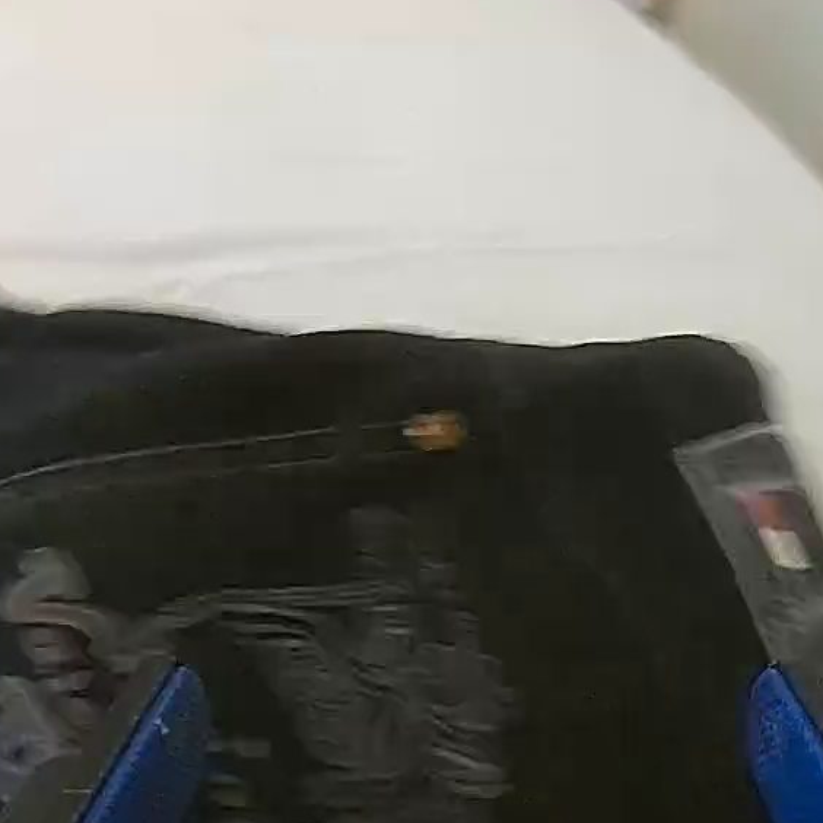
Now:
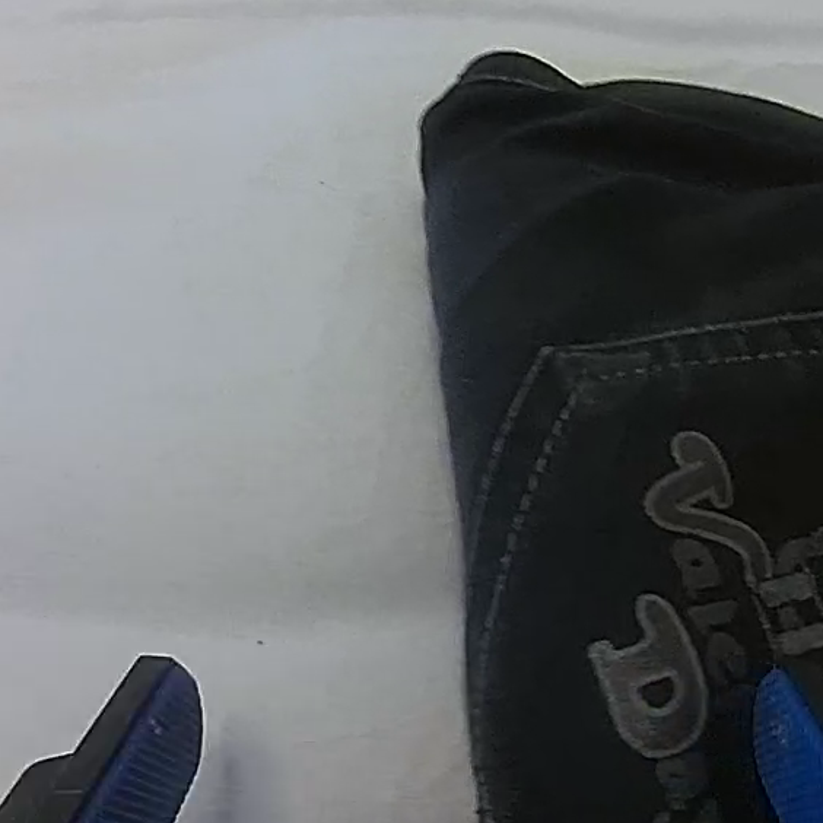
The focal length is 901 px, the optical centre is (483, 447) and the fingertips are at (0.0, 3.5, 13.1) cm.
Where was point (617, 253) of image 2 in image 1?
out of view
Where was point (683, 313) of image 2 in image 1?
[43, 457]
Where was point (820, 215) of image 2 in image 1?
[180, 371]
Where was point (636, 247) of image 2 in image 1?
[7, 415]
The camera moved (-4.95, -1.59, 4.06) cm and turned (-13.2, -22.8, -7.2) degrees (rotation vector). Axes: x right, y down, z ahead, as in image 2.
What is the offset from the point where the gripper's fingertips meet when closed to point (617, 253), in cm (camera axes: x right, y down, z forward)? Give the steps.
Match in image 1: out of view, so can't triangulate
Estimated depth ≈ 15.8 cm
Right of the camera = (x - centre x) · depth / focal length = (617 - 483) · 15.8 / 901 = 2.3 cm
Down from the camera = (y - centre y) · depth / focal length = (253 - 447) · 15.8 / 901 = -3.4 cm
Offset = (right, down, depth) - fingertips = (2.3, -3.4, 15.8) - (0.0, 3.5, 13.1) = (2.3, -6.9, 2.7) cm
Between the fingers? no
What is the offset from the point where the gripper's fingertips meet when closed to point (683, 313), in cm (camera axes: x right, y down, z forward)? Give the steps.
Match in image 1: (43, 457)
Lens distortion: too large to triangulate
Estimated depth ≈ 15.1 cm
Right of the camera = (x - centre x) · depth / focal length = (683 - 483) · 15.1 / 901 = 3.4 cm
Down from the camera = (y - centre y) · depth / focal length = (313 - 447) · 15.1 / 901 = -2.2 cm
Offset = (right, down, depth) - fingertips = (3.4, -2.2, 15.1) - (0.0, 3.5, 13.1) = (3.4, -5.7, 2.0) cm
Between the fingers? no
